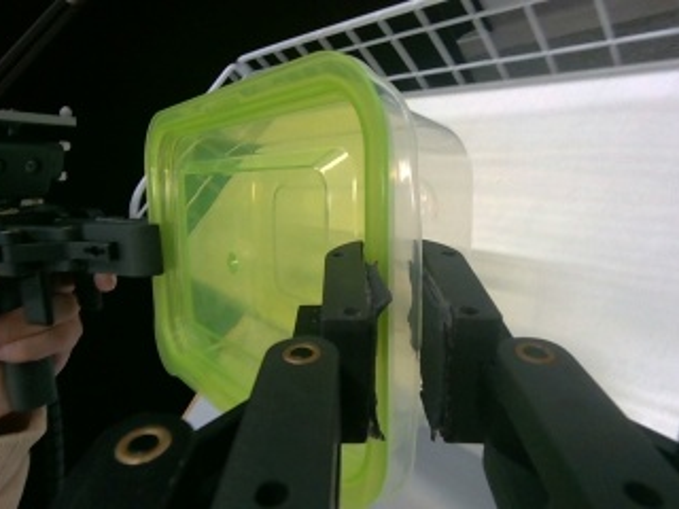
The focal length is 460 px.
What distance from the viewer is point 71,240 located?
0.227m

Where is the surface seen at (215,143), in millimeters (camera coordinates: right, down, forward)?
(-52, -47, 194)

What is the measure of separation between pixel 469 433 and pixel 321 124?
111mm

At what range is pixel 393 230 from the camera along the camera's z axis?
0.303 ft

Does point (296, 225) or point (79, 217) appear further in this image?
point (79, 217)

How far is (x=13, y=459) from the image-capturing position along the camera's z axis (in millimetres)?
306

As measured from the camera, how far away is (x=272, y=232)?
179mm

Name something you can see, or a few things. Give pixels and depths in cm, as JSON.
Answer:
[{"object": "container", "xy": [266, 236], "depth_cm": 18.3}]

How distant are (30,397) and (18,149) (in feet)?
0.461

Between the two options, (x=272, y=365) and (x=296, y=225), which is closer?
(x=272, y=365)

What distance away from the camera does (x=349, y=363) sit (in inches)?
2.92

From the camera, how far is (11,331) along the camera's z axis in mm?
250

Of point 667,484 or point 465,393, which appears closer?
point 667,484

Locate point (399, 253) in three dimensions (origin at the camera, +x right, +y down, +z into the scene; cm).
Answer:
(1.2, 0.0, 9.3)

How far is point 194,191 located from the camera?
0.210 m

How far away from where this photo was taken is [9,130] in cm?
24.9

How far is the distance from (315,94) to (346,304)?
78 millimetres

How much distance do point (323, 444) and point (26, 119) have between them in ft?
0.901
